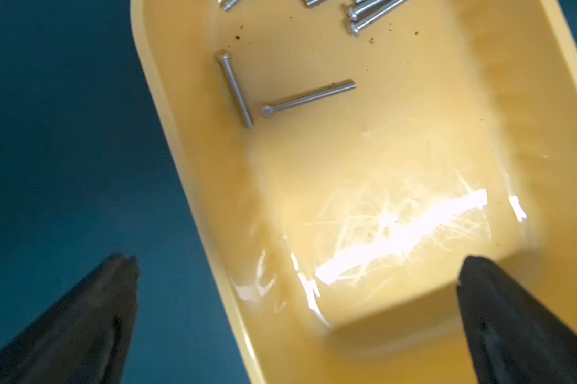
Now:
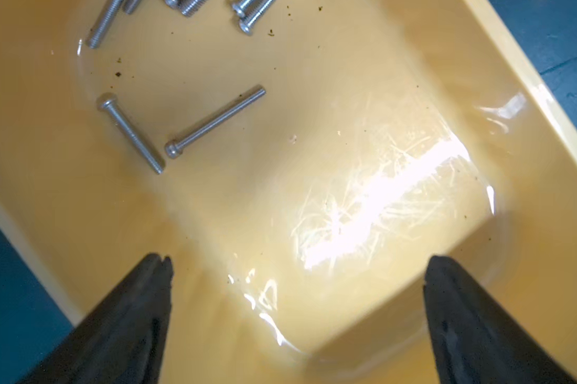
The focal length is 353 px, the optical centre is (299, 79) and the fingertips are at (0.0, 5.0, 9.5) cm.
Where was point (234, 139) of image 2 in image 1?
[317, 118]
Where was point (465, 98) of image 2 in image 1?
[524, 137]
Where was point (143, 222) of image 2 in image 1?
[231, 162]
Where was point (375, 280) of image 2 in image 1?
[406, 277]
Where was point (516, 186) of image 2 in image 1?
[550, 227]
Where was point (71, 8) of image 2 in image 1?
out of view
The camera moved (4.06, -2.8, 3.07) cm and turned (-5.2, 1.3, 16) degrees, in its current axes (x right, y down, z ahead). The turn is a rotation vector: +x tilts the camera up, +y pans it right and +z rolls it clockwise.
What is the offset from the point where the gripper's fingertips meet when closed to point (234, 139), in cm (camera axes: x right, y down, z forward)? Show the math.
Same point in image 1: (317, 118)
Lens distortion: small
Without the rotation = (317, 118) rotated by (5.2, -1.3, -16) degrees = (315, 81)
Disparity in x = 315 − 234 = 81 px
Pixels from centre = 315 − 299 = 16 px
Depth = (focal length × move right − pixels from centre × move ahead) / disparity = (353 × 4.06 − 16 × 3.07) / 81 = (1433.18 − 49.12) / 81 = 1384.06 / 81 = 17.1 cm
Right of the camera ≈ -3.1 cm
Down from the camera ≈ 2.7 cm
Offset = (right, down, depth) − fingertips = (-3.1, 2.7, 17.1) − (0.0, 5.0, 9.5) = (-3.1, -2.3, 7.6) cm
If I closed now, would that point be between the fingertips? no
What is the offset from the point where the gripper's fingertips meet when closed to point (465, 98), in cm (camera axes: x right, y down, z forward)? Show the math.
Same point in image 1: (524, 137)
Lens distortion: small
Without the rotation = (524, 137) rotated by (5.2, -1.3, -16) degrees = (515, 43)
Disparity in y = 43 − 98 = -55 px
Pixels from centre = 43 − 79 = -36 px
Depth = (focal length × move down − pixels from centre × move ahead) / disparity = (353 × (-2.8) − (-36) × 3.07) / (-55) = (-988.4 − (-110.52)) / (-55) = -877.88 / (-55) = 16.0 cm
Right of the camera = (x − centre x) × depth / focal length = (465 − 299) × 16.0 / 353 = 7.5 cm
Down from the camera = (y − centre y) × depth / focal length = (98 − 79) × 16.0 / 353 = 0.9 cm
Offset = (right, down, depth) − fingertips = (7.5, 0.9, 16.0) − (0.0, 5.0, 9.5) = (7.5, -4.1, 6.5) cm
If I closed now, would that point be between the fingertips? no
